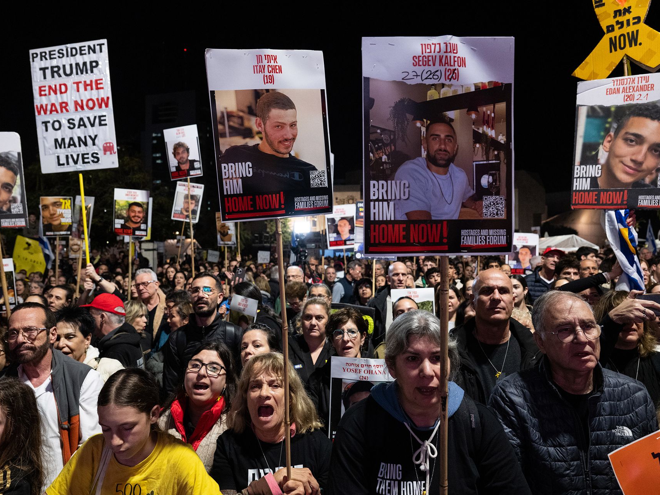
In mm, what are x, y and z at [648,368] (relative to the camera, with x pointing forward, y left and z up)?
(4127, -2207, -839)

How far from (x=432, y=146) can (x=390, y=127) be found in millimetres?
212

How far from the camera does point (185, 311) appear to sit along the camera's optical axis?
6642 mm

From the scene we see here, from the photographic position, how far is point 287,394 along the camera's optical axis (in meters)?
3.02

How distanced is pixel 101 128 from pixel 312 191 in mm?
5176

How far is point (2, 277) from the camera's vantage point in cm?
626

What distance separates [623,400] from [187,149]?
37.9 ft

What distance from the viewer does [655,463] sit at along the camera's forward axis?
2.32m

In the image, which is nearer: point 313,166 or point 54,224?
point 313,166

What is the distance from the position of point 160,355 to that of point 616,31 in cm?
604

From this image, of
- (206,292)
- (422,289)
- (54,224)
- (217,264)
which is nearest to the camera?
(206,292)

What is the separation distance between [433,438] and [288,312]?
5.86 meters

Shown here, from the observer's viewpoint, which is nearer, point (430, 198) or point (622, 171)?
point (430, 198)

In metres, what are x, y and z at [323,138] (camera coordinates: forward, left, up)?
(3.36, 0.04, 0.62)

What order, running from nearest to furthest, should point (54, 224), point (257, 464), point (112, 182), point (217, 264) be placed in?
1. point (257, 464)
2. point (54, 224)
3. point (217, 264)
4. point (112, 182)

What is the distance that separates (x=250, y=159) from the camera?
3.35m

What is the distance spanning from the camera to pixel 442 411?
2.36 m

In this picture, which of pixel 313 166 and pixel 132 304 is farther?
pixel 132 304

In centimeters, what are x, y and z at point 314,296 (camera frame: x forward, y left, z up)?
(639, 17, -53)

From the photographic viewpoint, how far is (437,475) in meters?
2.54

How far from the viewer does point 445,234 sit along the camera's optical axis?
2.71 m

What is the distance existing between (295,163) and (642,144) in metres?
4.18

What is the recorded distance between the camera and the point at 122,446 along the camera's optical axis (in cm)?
284
